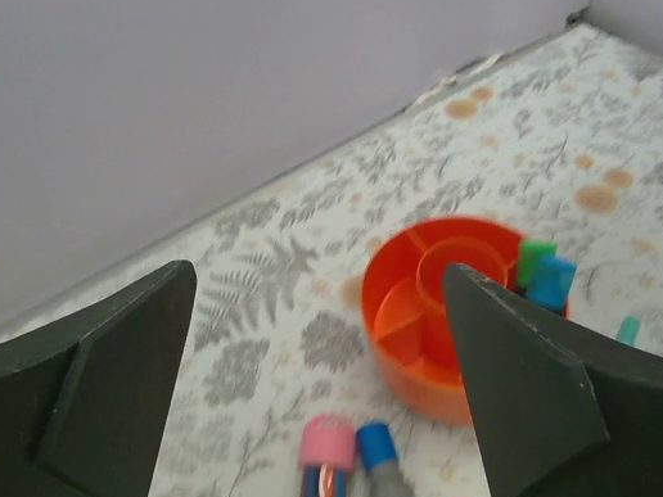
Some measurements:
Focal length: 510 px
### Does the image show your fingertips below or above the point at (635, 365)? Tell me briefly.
In the image, the fingertips are above the point at (635, 365).

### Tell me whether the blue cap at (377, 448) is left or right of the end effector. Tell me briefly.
Right for the blue cap at (377, 448).

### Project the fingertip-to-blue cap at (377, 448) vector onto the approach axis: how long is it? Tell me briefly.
Around 0.023 meters to go.

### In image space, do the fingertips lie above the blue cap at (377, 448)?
Yes.

